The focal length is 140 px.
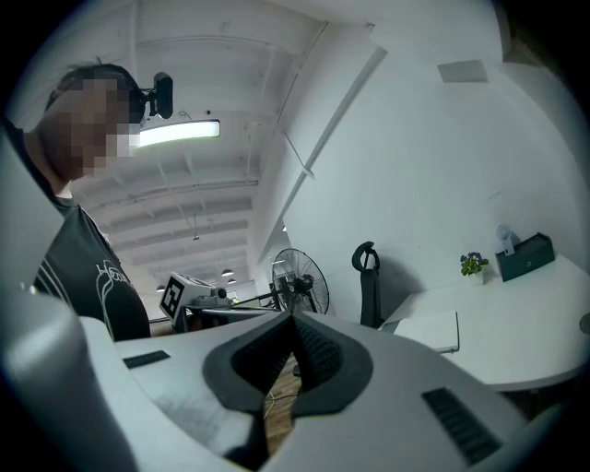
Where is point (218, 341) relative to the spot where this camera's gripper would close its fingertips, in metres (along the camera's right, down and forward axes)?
(-0.035, 0.004, -0.047)

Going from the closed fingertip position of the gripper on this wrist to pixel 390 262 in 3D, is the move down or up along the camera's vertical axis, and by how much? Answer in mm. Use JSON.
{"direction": "down", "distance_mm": 104}

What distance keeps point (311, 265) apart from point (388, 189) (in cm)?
93.3

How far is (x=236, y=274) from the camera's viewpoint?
562.8 centimetres

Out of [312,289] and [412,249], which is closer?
[412,249]

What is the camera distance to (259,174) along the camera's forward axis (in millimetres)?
2671

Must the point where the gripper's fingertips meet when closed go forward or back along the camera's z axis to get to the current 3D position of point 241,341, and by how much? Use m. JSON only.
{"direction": "back", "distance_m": 0.043}

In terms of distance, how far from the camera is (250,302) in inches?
96.98

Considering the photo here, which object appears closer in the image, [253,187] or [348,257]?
[348,257]

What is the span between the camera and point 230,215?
12.440ft

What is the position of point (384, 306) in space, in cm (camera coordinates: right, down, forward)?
(63.2, 48.9, 82.8)

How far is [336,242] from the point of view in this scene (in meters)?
1.213

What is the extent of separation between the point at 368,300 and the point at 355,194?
2.330 ft

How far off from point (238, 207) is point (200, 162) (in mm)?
1658

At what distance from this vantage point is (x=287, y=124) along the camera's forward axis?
1462 mm

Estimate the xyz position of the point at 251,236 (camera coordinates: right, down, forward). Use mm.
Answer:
(-1507, -39, 4572)

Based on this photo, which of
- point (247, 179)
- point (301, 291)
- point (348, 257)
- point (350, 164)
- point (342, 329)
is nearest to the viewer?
point (342, 329)

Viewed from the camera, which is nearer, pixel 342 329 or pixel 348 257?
pixel 342 329

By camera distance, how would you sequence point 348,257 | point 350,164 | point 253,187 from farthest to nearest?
point 253,187 → point 348,257 → point 350,164

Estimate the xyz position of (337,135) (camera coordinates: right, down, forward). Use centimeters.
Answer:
(33.7, -82.3, 94.1)

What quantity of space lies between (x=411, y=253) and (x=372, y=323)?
45.2 centimetres

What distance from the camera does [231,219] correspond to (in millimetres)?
4188

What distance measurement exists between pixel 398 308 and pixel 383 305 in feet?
1.023

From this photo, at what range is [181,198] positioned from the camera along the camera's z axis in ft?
8.210

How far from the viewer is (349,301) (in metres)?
1.146

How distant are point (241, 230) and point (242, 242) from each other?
0.811 m

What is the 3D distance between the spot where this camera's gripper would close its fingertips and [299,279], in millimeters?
1271
